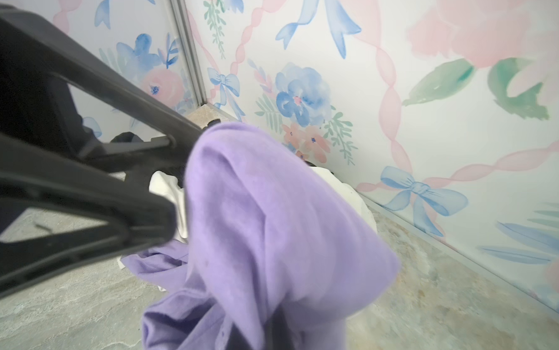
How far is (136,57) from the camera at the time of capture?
53.6 cm

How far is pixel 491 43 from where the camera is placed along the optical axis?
11.22 inches

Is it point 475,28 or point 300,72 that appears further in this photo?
point 300,72

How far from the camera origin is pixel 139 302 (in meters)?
0.357

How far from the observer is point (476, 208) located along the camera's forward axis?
1.323 feet

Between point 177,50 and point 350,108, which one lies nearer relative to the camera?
point 350,108

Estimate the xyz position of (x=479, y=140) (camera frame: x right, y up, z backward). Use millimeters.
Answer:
(296, 48, -347)

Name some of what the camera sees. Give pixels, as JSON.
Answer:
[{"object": "cloth", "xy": [267, 219]}]

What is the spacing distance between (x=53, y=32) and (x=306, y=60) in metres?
0.422

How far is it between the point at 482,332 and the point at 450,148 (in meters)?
0.281

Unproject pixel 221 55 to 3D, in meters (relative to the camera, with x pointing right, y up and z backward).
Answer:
(-0.163, 0.310, -0.578)

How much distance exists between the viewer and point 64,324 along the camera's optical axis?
12.90 inches

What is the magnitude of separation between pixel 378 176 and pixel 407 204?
8.0 cm

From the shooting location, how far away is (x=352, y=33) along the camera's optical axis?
36.4 centimetres

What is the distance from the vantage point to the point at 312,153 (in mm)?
574

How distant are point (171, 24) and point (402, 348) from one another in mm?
846

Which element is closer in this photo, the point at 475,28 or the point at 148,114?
the point at 148,114

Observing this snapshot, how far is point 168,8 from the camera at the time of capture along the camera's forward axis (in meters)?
0.544
